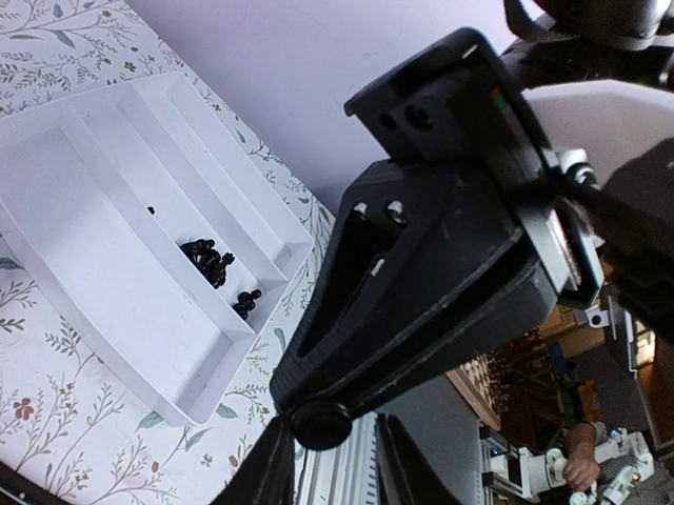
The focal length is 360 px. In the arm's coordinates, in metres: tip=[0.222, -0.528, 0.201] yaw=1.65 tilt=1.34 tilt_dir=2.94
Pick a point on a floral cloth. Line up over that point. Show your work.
Floral cloth: pixel (78, 433)
Where the gripper would land: (335, 429)
Gap right in the picture ≈ -0.030 m
Gap up in the picture ≈ 0.003 m
Picture right, in the arm's axes = (cos(yaw), sin(yaw)) = (cos(1.65), sin(1.65)) = (-0.079, 0.997)
Picture up, in the arm's axes = (-sin(yaw), cos(yaw)) = (-0.997, -0.079)
Move = gap right × picture right + gap up × picture up = -0.030 × (-0.079, 0.997) + 0.003 × (-0.997, -0.079) = (-0.001, -0.030) m
Goal = tip + move = (0.222, -0.528) + (-0.001, -0.030) = (0.221, -0.558) m
Distance to move = √((-0.001)² + (-0.030)²) = 0.030 m
Already lined up (within 0.02 m)? 0.030 ≥ 0.02, so no
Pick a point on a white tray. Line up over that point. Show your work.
White tray: pixel (97, 157)
Where the gripper would land: (335, 429)
Gap right in the picture ≈ -0.111 m
Gap up in the picture ≈ 0.197 m
Picture right, in the arm's axes = (cos(yaw), sin(yaw)) = (cos(1.65), sin(1.65)) = (-0.079, 0.997)
Picture up, in the arm's axes = (-sin(yaw), cos(yaw)) = (-0.997, -0.079)
Move = gap right × picture right + gap up × picture up = -0.111 × (-0.079, 0.997) + 0.197 × (-0.997, -0.079) = (-0.188, -0.126) m
Goal = tip + move = (0.222, -0.528) + (-0.188, -0.126) = (0.034, -0.654) m
Distance to move = √((-0.188)² + (-0.126)²) = 0.226 m
Already lined up (within 0.02 m)? 0.226 ≥ 0.02, so no
